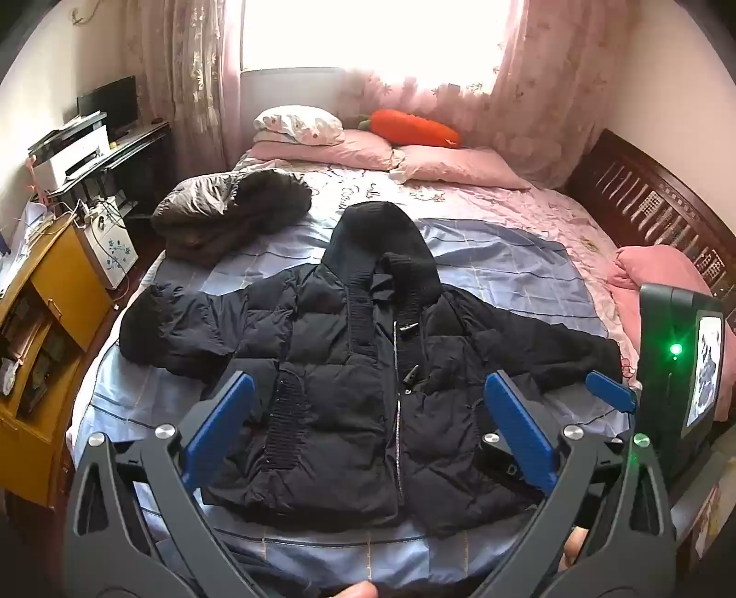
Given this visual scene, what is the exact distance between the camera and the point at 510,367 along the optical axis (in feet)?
1.75

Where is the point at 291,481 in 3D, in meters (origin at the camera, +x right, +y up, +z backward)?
(-0.117, -0.286, -0.351)

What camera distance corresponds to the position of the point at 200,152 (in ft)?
4.54

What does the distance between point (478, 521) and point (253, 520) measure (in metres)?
0.36

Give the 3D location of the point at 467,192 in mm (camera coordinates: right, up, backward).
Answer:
(462, 472, -1205)

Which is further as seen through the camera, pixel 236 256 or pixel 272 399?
pixel 236 256

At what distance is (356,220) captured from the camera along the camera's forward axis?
78.6 cm

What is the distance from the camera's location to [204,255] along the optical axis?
671 millimetres

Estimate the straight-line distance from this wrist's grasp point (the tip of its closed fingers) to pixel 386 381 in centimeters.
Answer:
41.4

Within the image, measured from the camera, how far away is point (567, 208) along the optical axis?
133.3cm

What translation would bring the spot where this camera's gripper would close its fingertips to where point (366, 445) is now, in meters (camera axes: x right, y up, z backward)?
(-0.003, -0.217, -0.290)

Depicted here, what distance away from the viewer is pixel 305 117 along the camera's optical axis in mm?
1138

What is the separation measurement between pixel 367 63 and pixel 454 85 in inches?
19.90

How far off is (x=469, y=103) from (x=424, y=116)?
0.29 m

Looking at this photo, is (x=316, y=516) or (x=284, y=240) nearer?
(x=316, y=516)

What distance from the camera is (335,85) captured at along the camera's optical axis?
4.186ft

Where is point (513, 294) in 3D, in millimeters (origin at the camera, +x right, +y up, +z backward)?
(433, -1, -764)

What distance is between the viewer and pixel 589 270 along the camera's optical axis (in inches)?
35.64

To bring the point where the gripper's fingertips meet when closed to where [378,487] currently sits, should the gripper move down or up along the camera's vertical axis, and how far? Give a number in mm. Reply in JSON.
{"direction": "down", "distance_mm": 271}

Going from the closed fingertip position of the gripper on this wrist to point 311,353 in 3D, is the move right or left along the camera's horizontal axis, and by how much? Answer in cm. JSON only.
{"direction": "left", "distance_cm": 10.7}

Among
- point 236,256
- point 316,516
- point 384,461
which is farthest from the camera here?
point 236,256

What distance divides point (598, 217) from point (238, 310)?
6.628 feet

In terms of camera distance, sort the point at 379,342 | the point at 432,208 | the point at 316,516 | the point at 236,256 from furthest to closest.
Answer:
the point at 432,208 > the point at 236,256 > the point at 379,342 > the point at 316,516

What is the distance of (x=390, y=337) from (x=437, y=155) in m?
1.04

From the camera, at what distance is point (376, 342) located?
0.58m

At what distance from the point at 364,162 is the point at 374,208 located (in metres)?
0.59

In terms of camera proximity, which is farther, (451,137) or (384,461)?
(451,137)
